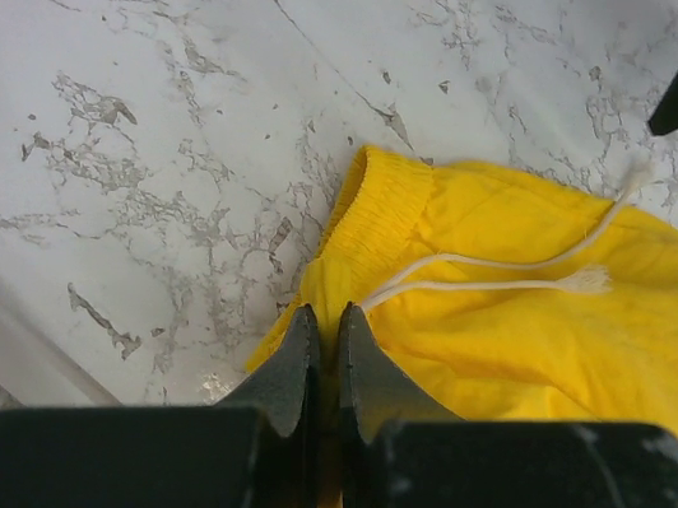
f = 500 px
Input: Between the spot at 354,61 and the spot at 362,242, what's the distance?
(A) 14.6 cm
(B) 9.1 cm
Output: A
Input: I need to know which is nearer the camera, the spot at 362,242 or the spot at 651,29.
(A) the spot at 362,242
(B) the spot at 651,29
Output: A
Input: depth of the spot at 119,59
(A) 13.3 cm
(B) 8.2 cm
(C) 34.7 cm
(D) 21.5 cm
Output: C
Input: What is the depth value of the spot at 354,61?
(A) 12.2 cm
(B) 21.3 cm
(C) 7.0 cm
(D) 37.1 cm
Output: D
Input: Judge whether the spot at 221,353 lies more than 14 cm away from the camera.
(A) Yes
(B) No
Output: A
